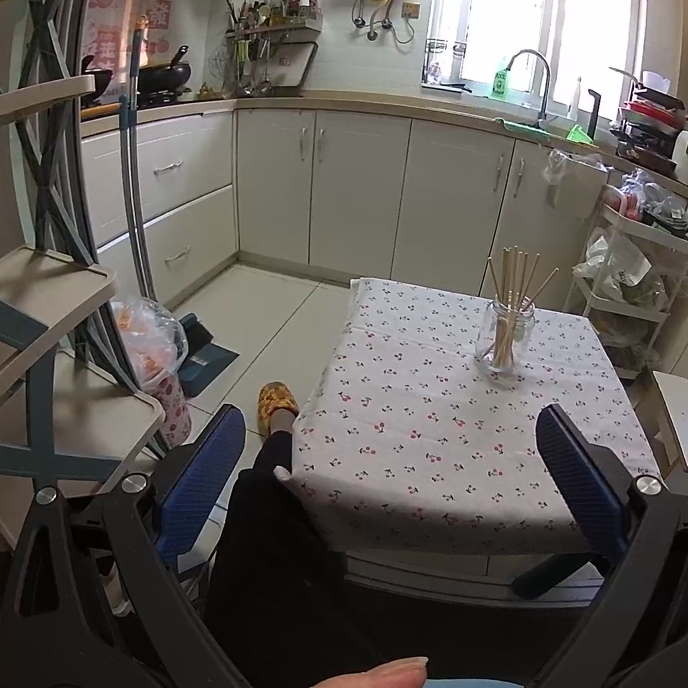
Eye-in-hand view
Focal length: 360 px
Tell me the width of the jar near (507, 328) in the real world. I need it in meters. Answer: 0.083 meters
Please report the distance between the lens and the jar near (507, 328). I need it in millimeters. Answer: 533 millimeters
